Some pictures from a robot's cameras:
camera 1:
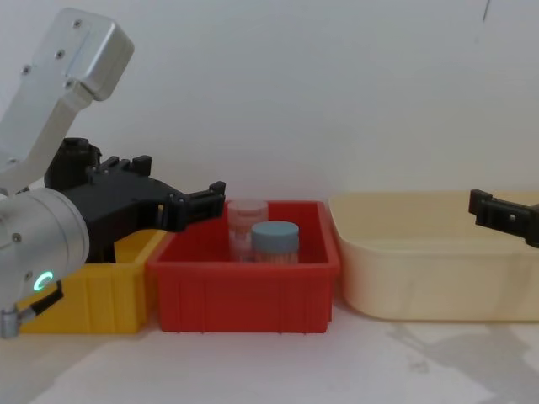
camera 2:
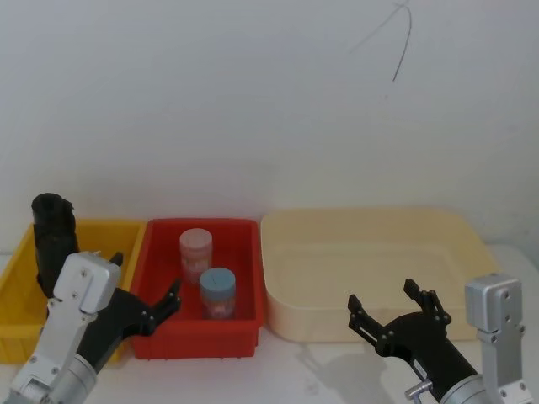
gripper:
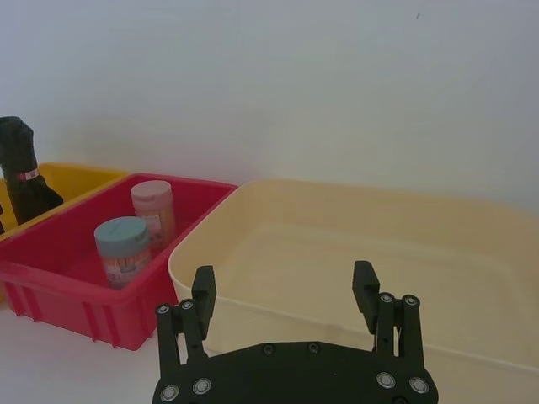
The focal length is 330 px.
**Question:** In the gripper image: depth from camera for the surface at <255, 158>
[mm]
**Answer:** Approximately 470 mm.

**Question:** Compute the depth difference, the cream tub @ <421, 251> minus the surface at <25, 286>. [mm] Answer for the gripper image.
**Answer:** The cream tub @ <421, 251> sits 128 mm further back.

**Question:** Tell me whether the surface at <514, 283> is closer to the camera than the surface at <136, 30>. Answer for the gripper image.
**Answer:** Yep.

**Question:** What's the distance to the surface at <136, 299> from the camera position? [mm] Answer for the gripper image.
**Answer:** About 279 mm.

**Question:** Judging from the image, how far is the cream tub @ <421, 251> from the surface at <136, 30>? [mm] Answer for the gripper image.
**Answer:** Close to 472 mm.

